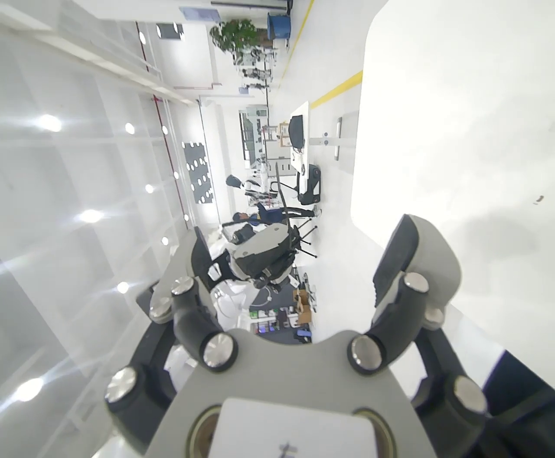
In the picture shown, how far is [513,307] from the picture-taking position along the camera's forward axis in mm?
261

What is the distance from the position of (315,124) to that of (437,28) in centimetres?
291.2

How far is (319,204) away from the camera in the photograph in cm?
334.8

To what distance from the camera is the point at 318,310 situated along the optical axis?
386.3 centimetres

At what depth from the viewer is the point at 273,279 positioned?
0.230 meters

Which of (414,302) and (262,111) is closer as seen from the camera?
(414,302)

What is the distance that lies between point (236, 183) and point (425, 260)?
10.493ft

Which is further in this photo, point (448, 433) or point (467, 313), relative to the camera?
point (467, 313)

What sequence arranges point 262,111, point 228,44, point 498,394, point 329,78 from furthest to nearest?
1. point 262,111
2. point 228,44
3. point 329,78
4. point 498,394

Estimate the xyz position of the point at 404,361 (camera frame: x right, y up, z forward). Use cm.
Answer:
(86.8, -116.4, 152.7)

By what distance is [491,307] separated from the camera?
288 mm

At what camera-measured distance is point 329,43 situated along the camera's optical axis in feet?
7.617

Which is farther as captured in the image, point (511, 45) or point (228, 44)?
point (228, 44)

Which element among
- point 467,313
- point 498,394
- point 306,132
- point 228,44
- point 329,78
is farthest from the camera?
point 228,44

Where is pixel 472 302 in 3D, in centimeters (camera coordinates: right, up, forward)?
(28.9, -14.3, 31.4)

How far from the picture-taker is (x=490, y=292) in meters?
0.288

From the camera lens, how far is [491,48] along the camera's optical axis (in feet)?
0.863

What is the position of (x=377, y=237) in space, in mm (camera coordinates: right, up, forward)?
(243, -69, 567)

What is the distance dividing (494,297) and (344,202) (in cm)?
213.0

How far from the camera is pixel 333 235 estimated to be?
9.267 feet

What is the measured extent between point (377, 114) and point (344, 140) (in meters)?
1.232

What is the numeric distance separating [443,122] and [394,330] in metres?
0.412

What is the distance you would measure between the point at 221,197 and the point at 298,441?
8269 mm
